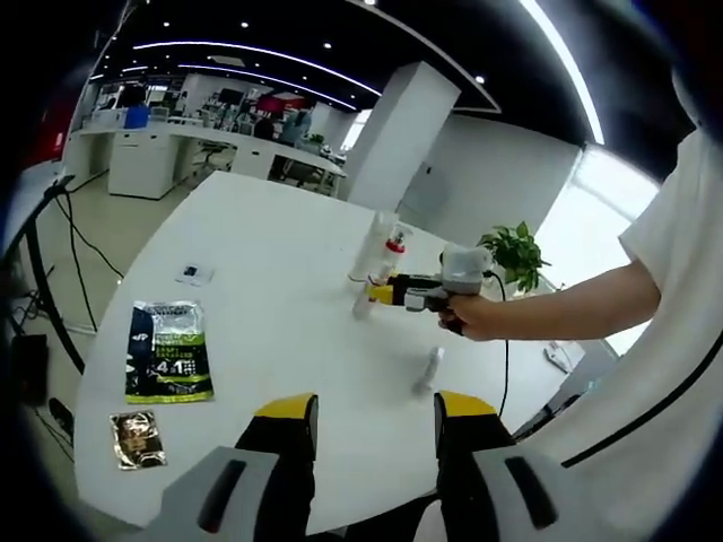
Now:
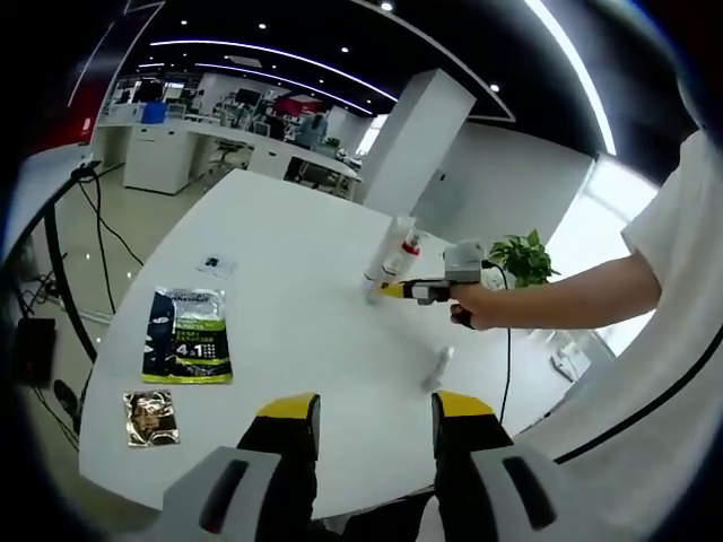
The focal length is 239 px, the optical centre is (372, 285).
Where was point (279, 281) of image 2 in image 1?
[260, 287]
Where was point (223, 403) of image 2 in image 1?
[206, 422]
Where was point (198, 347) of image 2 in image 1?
[178, 363]
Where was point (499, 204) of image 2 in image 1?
[486, 196]
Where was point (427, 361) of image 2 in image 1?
[418, 364]
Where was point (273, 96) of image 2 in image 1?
[257, 95]
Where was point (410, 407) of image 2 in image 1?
[403, 412]
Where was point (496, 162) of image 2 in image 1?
[482, 153]
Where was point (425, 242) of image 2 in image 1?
[410, 239]
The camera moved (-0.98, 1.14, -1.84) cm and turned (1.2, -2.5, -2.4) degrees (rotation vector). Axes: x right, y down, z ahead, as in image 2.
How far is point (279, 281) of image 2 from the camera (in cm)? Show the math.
Same point in image 1: (260, 287)
Lens distortion: too large to triangulate
Depth by eye ~ 40.2 cm
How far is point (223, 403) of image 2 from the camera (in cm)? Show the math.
Same point in image 1: (206, 422)
Lens distortion: too large to triangulate
Depth by eye ~ 19.1 cm
